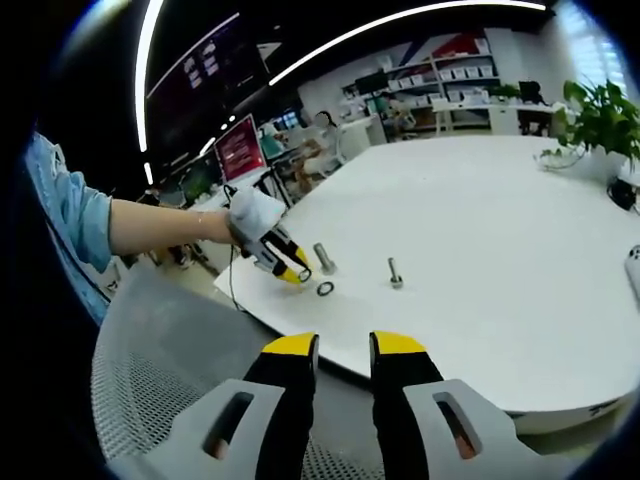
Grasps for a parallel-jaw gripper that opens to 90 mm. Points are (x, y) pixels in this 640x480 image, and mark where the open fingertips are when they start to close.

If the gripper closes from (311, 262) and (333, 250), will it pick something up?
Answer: Yes

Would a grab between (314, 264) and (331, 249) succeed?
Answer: Yes

